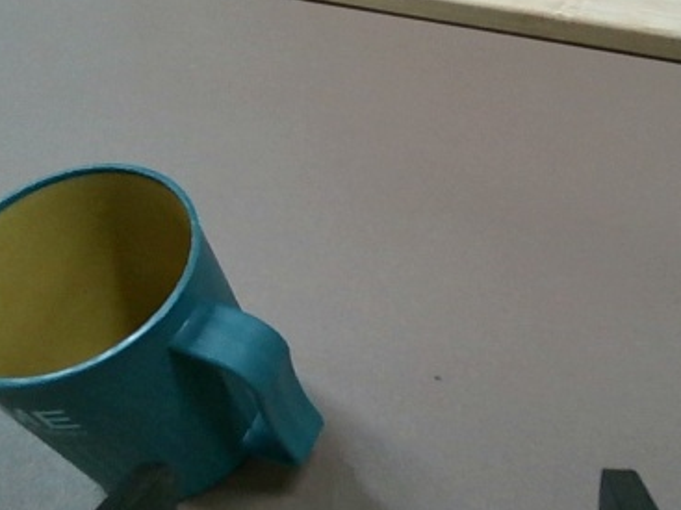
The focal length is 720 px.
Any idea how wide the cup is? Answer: ~6.9 cm
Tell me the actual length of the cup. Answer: ~12.0 cm
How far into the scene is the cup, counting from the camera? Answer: ~26.4 cm
